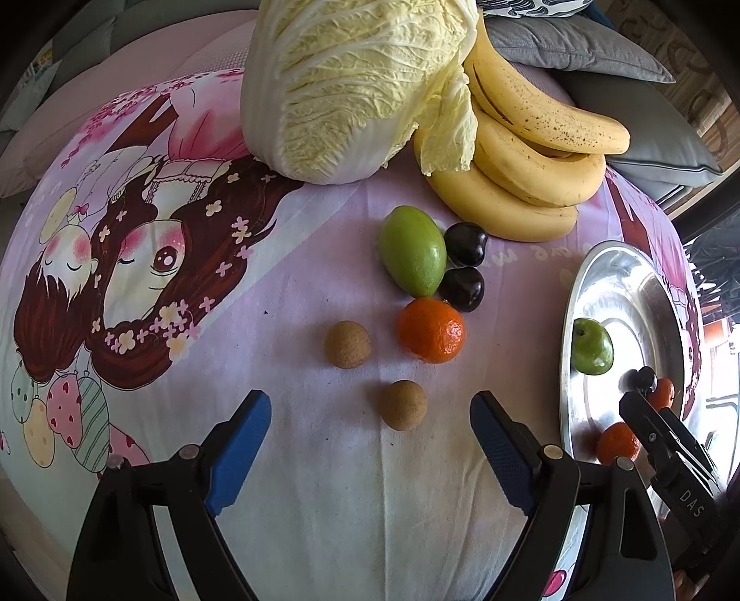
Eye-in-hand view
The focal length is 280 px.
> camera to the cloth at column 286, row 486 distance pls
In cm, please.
I'd say 13.4 cm.
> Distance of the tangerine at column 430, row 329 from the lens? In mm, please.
138 mm, roughly.
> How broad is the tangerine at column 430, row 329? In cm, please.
Approximately 3.8 cm.
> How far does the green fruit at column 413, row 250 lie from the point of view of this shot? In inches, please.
Looks like 5.8 in.
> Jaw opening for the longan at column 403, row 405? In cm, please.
My estimate is 2.5 cm.
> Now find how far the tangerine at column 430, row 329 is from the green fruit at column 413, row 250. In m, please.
Approximately 0.043 m.
